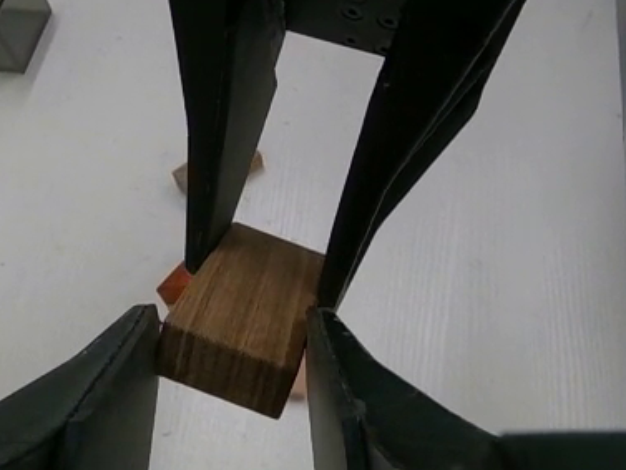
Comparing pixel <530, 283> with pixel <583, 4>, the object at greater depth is pixel <583, 4>.
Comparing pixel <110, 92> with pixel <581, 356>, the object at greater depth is pixel <110, 92>.
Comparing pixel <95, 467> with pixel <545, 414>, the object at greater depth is pixel <545, 414>.
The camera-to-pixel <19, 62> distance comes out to 51.4 centimeters.
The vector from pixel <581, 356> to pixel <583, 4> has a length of 29.0 centimeters.
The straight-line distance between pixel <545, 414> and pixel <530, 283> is 8.4 centimeters.
